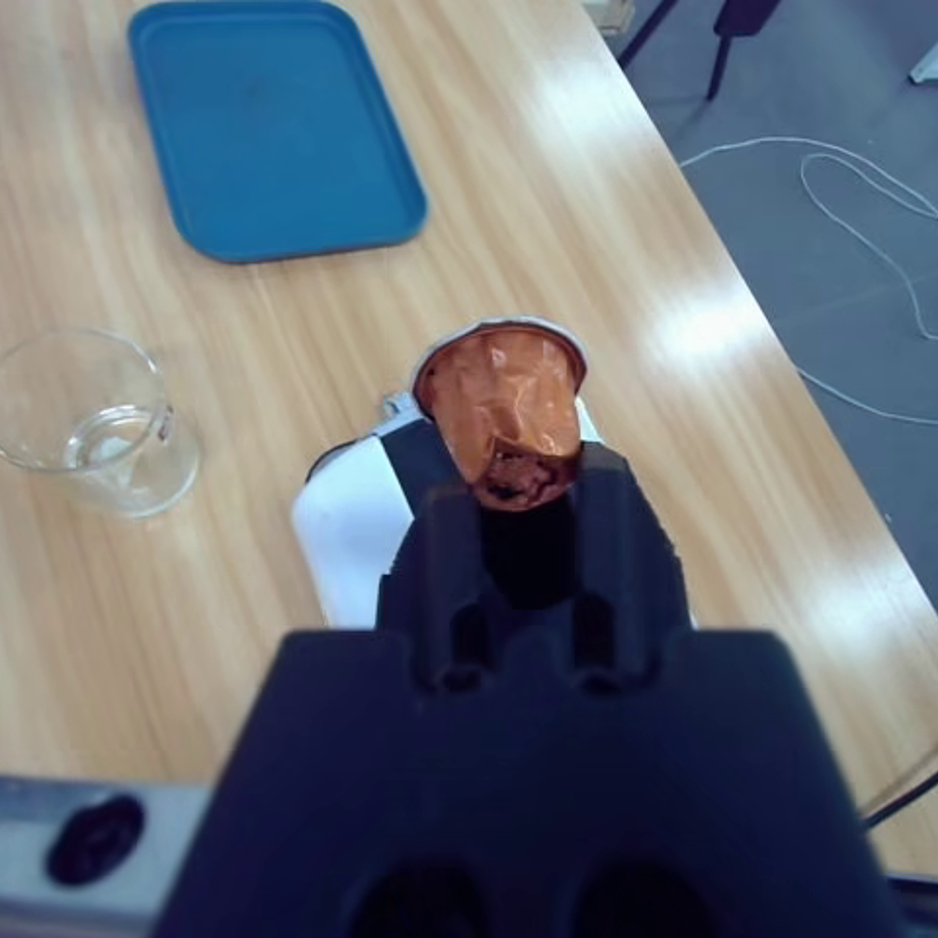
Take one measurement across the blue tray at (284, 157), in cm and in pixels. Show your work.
Actual span ≈ 17.4 cm
Opposite edges: (156, 153), (383, 96)
Apparent span = √((383 - 156)² + (153 - 96)²) = 234 px
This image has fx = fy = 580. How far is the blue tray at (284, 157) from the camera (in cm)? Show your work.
Depth = focal length · actual span / apparent span = 580 · 17.4 / 234 = 43.1 cm
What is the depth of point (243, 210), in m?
0.398
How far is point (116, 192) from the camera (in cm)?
37.9
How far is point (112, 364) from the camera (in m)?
0.328
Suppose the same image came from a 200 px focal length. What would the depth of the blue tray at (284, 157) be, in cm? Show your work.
Depth = focal length · actual span / apparent span = 200 · 17.4 / 234 = 14.9 cm
